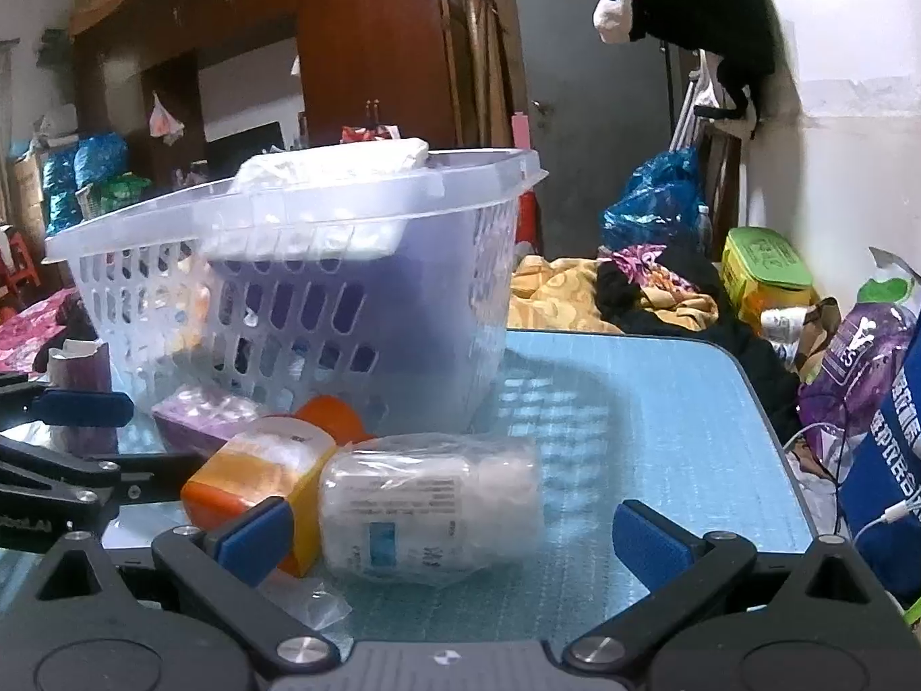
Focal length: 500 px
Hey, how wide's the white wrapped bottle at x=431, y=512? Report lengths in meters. 0.07 meters
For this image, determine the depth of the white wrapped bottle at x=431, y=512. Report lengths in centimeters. 15 centimeters
